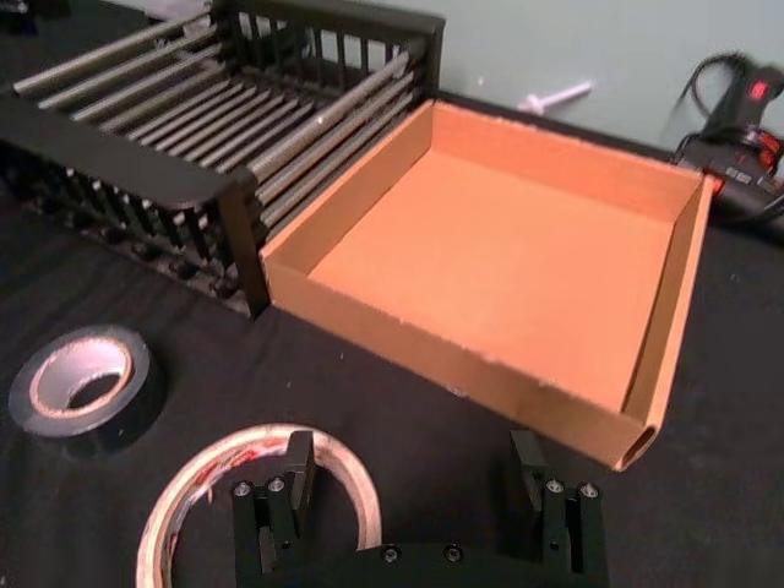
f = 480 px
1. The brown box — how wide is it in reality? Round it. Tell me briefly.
Width-wise, the brown box comes in at 20 cm.
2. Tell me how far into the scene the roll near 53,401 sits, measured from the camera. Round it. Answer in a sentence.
The roll near 53,401 lies at roughly 22 cm from the camera.
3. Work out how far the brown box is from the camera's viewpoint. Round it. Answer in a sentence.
From where the picture was taken, the brown box is about 30 cm away.
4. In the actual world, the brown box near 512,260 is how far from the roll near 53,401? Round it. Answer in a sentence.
A string stretched from the brown box near 512,260 to the roll near 53,401 would measure 26 cm.
